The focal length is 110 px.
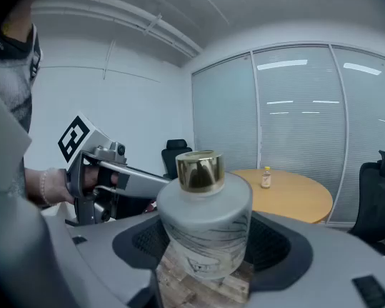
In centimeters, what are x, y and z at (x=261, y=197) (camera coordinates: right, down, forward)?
(44.2, 28.8, 58.6)

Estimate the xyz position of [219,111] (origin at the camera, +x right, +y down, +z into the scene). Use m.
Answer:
(0.383, -0.616, 1.469)

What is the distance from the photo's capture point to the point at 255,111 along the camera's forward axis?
1154mm

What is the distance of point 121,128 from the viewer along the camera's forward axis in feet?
4.122

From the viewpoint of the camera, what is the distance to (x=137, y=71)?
1270mm

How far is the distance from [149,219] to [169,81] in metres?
2.068

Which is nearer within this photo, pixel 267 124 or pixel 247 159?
pixel 267 124

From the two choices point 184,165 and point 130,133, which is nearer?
point 184,165

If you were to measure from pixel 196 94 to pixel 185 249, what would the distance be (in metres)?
1.930

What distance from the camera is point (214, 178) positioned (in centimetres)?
6.4

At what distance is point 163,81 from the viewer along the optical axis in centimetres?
156.9

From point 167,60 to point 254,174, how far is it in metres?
2.225

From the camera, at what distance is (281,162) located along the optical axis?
1.038 metres

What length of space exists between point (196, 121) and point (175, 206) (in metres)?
1.797

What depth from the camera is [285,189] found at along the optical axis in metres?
0.600

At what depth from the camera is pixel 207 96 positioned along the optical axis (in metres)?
1.552

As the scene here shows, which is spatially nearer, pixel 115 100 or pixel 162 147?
pixel 115 100
